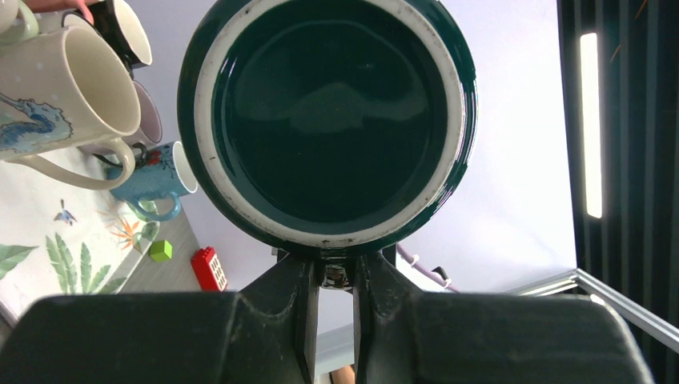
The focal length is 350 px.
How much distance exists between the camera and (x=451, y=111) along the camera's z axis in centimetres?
9.1

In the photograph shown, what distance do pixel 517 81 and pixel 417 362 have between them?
898 millimetres

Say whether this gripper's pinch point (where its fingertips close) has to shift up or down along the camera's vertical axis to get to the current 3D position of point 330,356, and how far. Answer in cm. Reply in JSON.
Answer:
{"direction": "down", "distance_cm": 23.5}

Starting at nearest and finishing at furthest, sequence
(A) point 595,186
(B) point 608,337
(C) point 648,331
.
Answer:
1. (B) point 608,337
2. (C) point 648,331
3. (A) point 595,186

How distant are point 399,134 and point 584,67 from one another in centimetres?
261.3

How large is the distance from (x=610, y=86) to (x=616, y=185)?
59.1cm

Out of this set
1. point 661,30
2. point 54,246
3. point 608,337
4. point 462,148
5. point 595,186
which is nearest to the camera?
point 608,337

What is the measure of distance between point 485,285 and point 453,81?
3.178 ft

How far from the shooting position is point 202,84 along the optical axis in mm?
92

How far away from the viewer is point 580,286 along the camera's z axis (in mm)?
925

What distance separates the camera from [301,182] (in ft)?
0.335

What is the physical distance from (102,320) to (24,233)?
41.5 centimetres

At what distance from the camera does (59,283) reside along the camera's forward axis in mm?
358

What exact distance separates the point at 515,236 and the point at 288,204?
0.941m

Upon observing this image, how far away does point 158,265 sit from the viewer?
572 millimetres

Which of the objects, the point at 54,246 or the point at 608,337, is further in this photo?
the point at 54,246

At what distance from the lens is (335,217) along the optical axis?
0.104 meters

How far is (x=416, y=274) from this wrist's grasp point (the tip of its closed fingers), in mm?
308

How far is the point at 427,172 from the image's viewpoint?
0.097 m

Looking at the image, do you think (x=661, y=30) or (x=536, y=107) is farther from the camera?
(x=661, y=30)

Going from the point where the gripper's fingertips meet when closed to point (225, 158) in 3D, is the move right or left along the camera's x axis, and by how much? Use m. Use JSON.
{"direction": "left", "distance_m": 0.030}

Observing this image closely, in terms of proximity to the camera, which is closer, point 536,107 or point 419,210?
point 419,210

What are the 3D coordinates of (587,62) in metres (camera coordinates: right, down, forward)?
(1.509, -0.801, 2.082)

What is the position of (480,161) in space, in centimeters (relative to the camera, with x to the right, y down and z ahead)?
(34.1, -8.0, 83.3)

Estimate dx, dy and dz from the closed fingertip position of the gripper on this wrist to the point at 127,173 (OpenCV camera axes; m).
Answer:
(-0.197, -0.038, 0.174)

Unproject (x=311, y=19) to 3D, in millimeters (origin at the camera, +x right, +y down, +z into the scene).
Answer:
(-7, -45, 89)

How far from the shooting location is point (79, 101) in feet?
0.840
